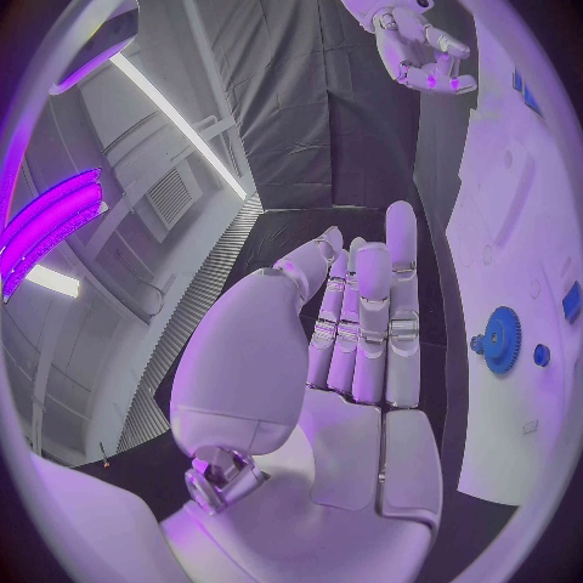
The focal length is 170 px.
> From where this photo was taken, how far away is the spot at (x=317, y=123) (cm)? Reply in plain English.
Around 82 centimeters.
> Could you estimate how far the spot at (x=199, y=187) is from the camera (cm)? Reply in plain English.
Depth: 163 centimeters.
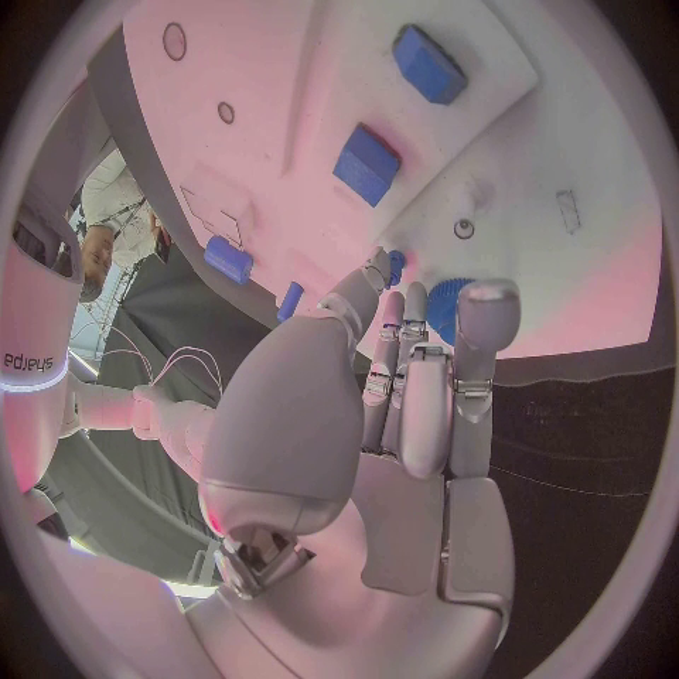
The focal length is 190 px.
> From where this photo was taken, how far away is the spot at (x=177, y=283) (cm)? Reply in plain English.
Around 96 centimeters.
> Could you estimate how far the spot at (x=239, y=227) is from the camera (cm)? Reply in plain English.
Depth: 15 centimeters.
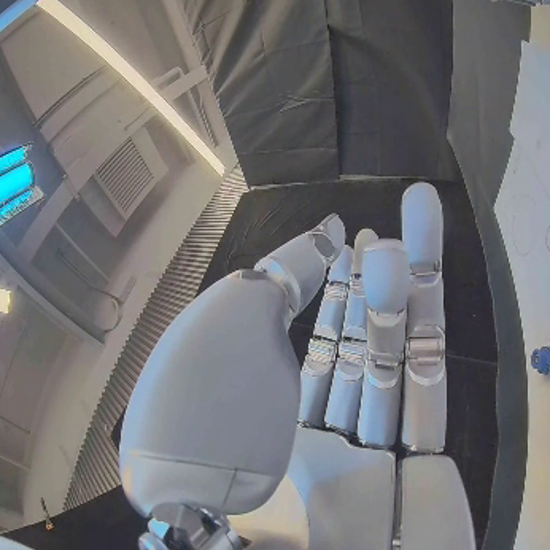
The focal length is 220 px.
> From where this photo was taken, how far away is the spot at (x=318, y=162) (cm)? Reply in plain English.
Around 119 centimeters.
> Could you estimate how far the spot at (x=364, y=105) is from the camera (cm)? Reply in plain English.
Depth: 88 centimeters.
